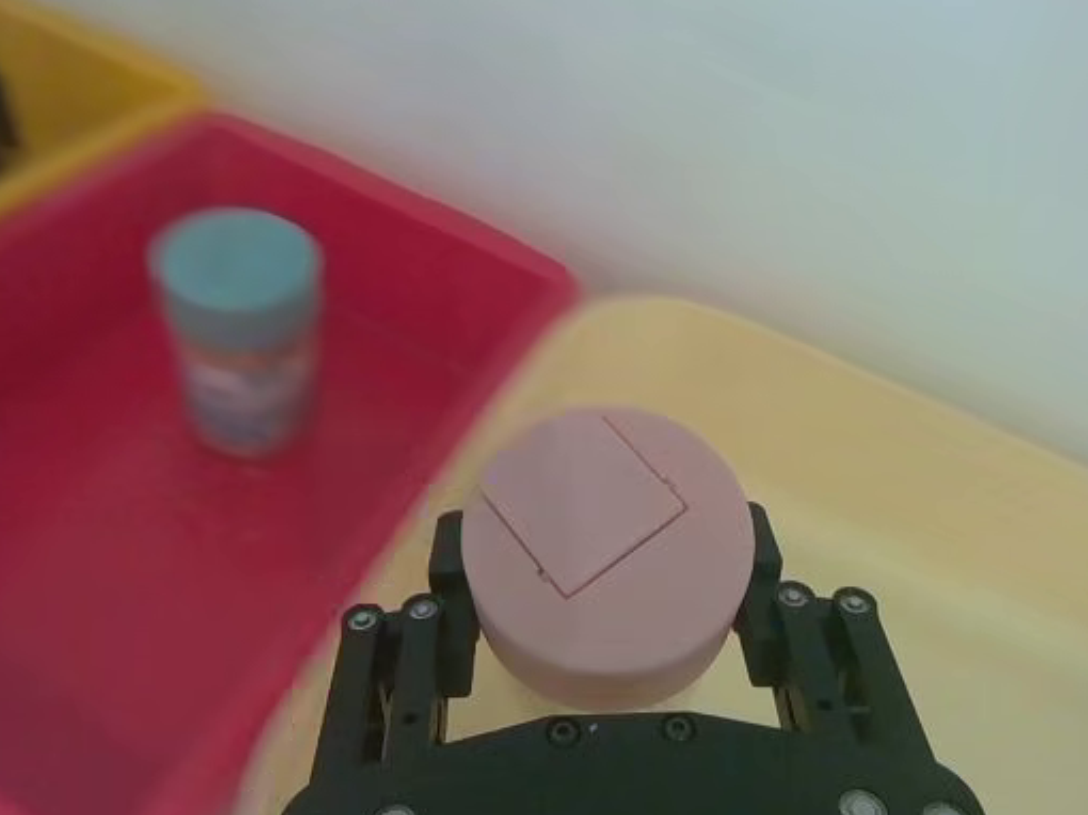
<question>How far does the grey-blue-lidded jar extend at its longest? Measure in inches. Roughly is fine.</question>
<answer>3 inches.</answer>
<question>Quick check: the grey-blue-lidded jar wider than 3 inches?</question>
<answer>No.</answer>
